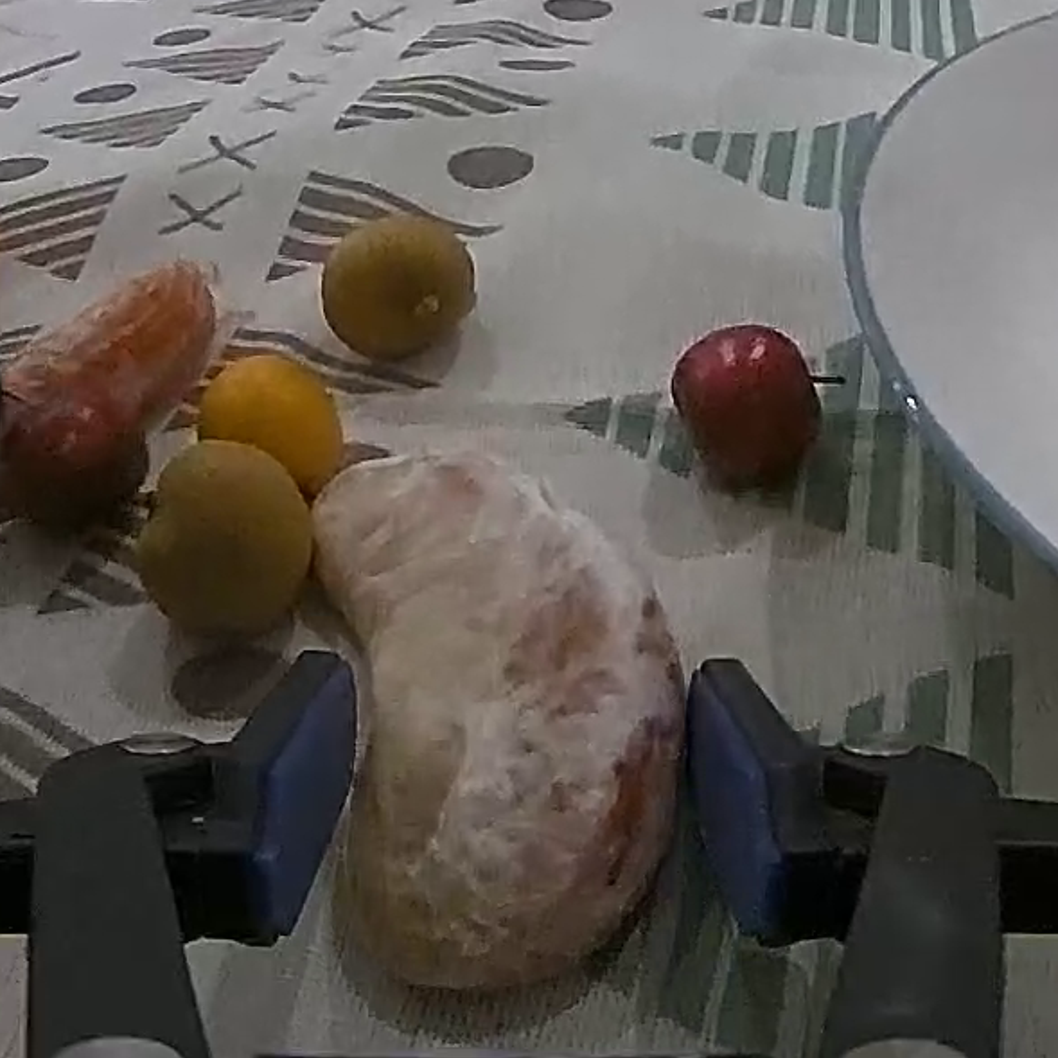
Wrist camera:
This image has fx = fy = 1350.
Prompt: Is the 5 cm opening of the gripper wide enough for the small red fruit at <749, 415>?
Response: Yes.

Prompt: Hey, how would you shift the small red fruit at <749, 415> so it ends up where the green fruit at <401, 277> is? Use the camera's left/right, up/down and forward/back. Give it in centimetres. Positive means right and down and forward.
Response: -5.5, -2.3, 4.0

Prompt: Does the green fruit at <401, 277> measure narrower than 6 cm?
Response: Yes.

